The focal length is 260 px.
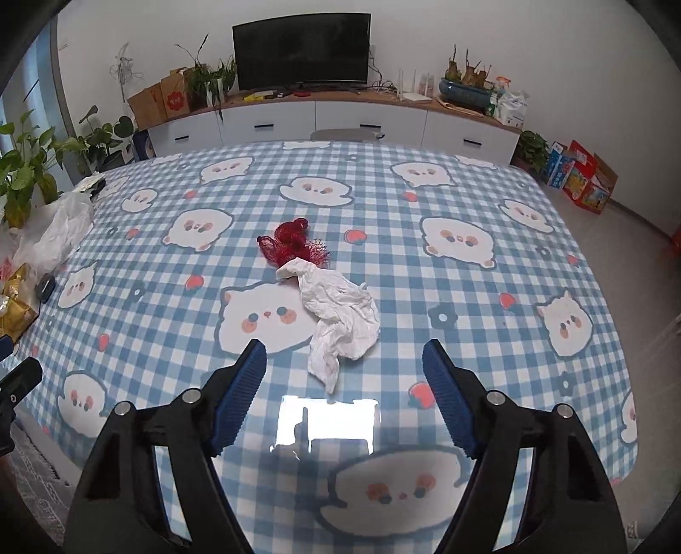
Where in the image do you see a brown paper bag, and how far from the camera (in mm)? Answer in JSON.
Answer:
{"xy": [175, 99], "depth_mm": 997}

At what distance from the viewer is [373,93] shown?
1.160 metres

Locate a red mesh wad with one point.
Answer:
(294, 247)

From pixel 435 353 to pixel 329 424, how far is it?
0.400 ft

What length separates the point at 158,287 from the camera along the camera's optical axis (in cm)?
24.7

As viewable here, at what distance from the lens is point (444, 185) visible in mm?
382

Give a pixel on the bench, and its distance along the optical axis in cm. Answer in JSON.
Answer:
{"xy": [490, 205], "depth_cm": 35.9}

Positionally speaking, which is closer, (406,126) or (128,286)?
(128,286)

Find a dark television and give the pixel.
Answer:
(301, 49)

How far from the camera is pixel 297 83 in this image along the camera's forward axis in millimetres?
1135

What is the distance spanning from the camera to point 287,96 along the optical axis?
111.1cm

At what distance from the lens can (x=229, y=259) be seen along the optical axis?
0.275m

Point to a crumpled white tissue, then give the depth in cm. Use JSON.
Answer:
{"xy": [341, 318], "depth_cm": 21.0}

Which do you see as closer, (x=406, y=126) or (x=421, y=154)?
(x=421, y=154)

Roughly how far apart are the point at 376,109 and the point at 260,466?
1402 mm

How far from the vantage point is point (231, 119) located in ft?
3.803

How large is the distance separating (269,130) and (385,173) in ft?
3.816

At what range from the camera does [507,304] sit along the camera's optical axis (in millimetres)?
248

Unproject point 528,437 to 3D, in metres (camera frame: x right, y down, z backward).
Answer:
(0.056, 0.050, -0.056)

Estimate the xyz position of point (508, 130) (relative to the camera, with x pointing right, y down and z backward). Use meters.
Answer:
(0.897, -0.818, -1.090)

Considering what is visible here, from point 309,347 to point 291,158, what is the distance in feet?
1.116

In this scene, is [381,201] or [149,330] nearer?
[149,330]
